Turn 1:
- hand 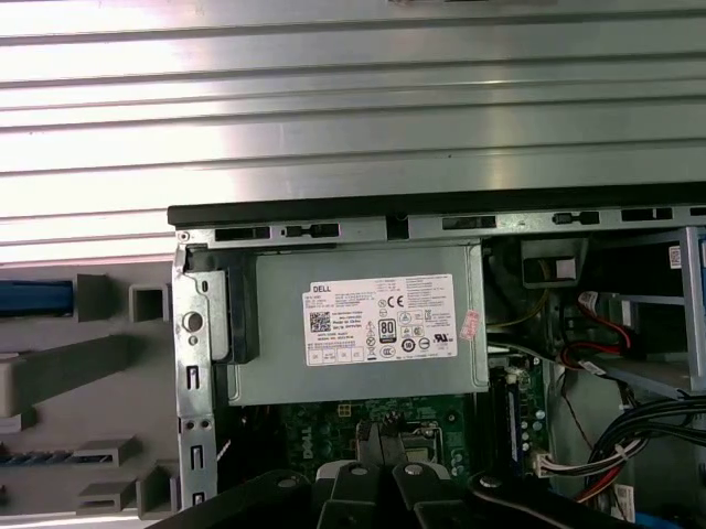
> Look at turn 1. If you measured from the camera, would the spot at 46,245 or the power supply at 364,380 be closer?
the power supply at 364,380
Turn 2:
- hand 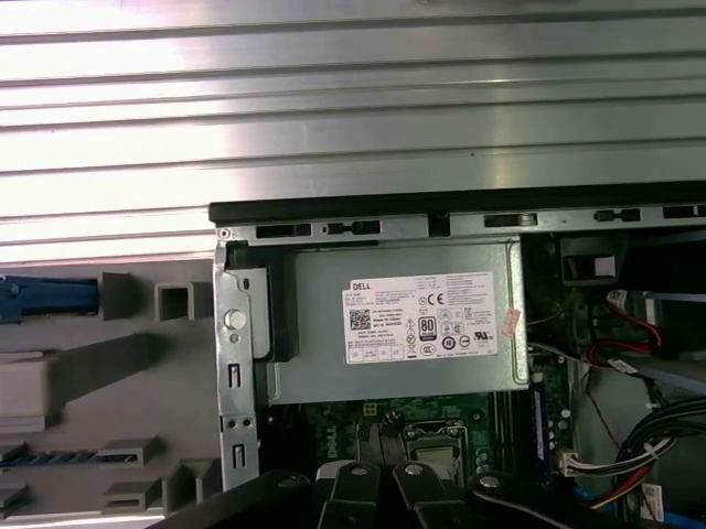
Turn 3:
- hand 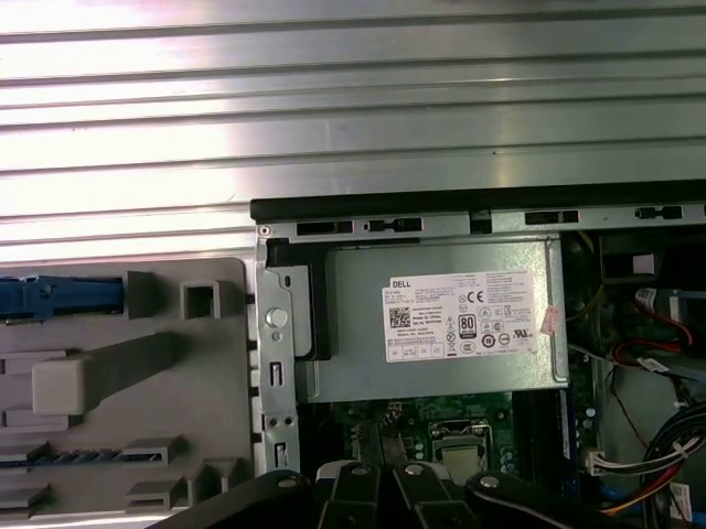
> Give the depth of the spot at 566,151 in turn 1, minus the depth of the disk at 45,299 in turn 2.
112 mm
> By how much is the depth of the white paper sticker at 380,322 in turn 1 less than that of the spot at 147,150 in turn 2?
157 mm
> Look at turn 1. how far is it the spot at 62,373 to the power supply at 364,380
around 203 mm
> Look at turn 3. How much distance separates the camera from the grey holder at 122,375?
around 281 mm
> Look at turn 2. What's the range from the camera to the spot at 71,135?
around 379 mm
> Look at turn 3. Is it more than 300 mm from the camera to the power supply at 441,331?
no
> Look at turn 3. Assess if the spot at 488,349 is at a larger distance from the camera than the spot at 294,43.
no
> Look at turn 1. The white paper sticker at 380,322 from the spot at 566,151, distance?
around 276 mm
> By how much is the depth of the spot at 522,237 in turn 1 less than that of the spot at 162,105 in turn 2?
157 mm
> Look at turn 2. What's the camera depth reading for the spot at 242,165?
around 381 mm
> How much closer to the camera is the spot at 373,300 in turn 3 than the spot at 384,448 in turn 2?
137 mm
